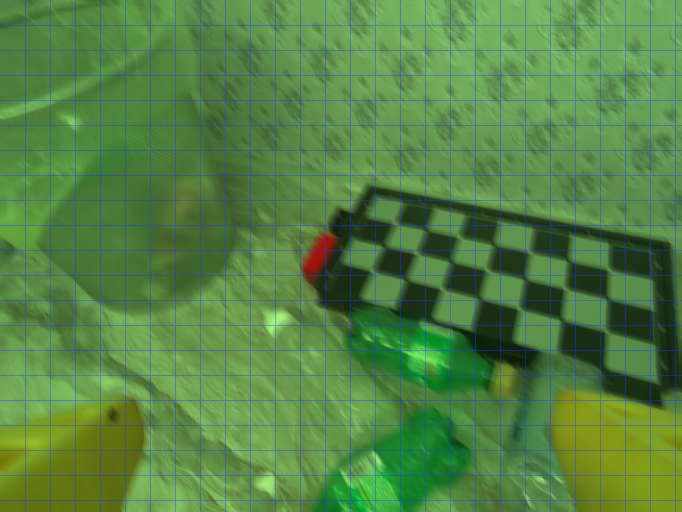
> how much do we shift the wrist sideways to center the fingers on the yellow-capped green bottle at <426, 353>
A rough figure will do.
right 8 cm
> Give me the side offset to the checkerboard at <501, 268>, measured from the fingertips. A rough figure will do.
right 17 cm
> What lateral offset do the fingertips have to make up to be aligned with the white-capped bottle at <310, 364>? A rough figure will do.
left 3 cm
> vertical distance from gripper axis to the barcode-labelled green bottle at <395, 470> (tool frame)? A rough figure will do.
down 21 cm
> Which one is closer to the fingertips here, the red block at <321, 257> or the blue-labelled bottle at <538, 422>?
the blue-labelled bottle
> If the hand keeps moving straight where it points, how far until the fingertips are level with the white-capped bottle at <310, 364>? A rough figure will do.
around 24 cm
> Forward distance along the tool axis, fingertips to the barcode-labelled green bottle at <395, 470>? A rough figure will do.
around 15 cm
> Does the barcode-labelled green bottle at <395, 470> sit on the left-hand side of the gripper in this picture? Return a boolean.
false
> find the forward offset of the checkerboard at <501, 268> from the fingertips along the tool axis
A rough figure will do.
around 34 cm
